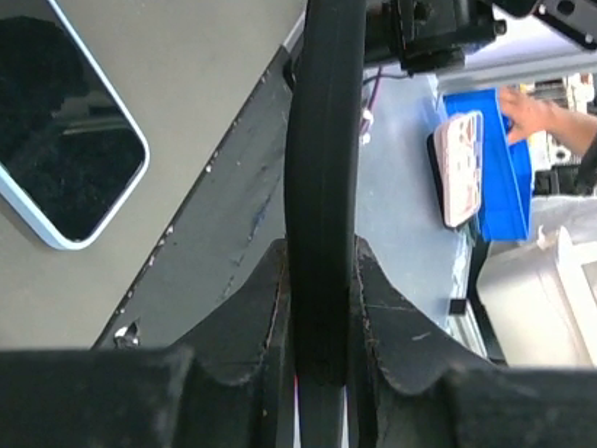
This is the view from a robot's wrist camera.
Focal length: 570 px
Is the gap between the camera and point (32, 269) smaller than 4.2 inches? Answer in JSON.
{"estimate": false}
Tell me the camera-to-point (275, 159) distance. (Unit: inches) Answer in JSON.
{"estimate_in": 17.2}
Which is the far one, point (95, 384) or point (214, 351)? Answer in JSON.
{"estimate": "point (214, 351)"}
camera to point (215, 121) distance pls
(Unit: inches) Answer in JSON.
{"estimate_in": 14.8}
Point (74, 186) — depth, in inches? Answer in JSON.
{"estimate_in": 10.4}
